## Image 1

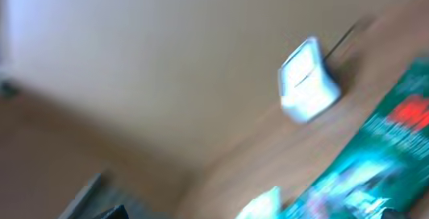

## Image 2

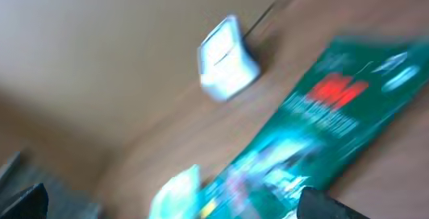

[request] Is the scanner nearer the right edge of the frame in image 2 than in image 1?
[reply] no
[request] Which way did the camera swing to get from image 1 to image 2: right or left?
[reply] right
